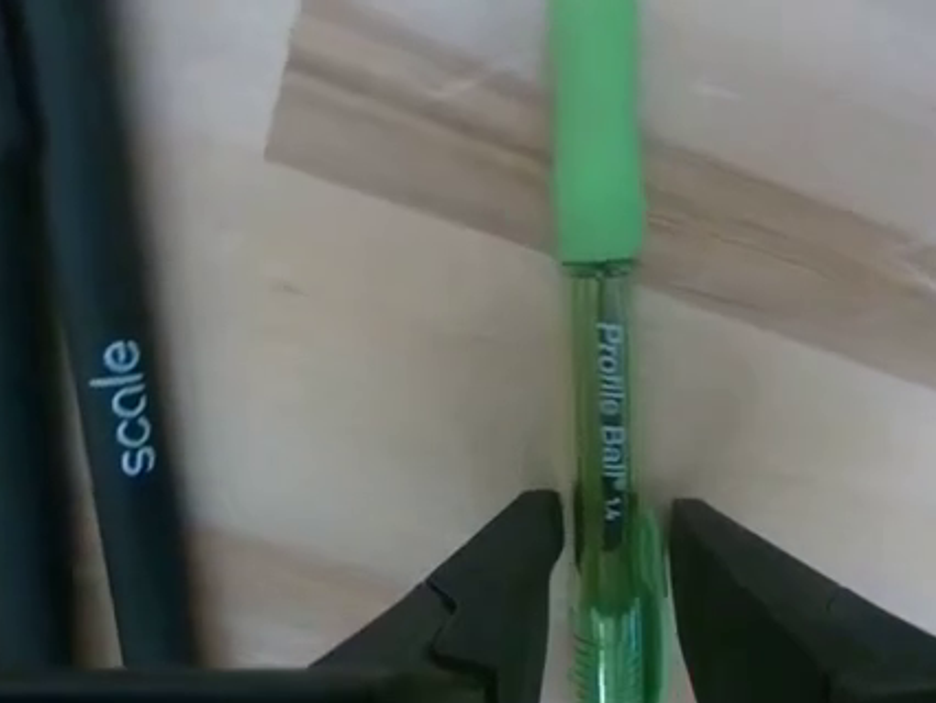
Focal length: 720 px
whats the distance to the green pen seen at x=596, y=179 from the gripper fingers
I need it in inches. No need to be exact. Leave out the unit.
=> 2
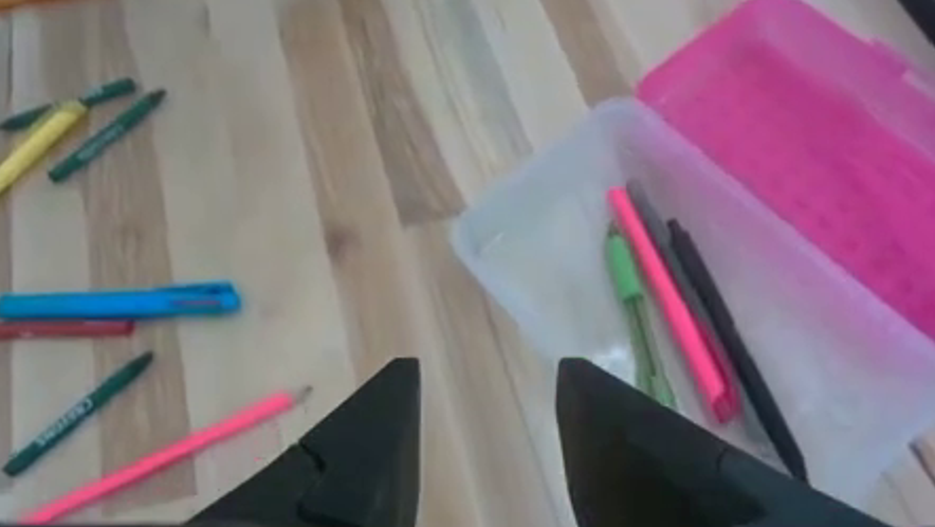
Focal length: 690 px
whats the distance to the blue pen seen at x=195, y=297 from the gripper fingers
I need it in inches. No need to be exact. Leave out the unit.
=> 11
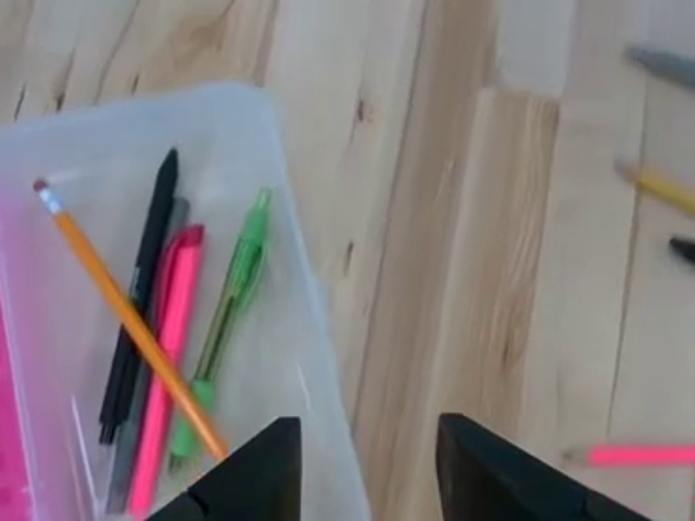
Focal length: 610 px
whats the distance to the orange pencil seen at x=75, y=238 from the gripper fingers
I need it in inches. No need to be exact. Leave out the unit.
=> 9
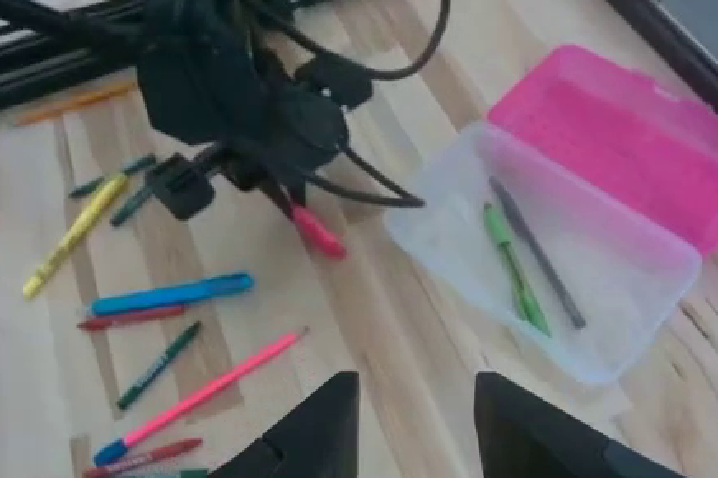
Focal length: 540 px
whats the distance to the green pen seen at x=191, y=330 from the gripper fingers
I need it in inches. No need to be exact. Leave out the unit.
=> 14
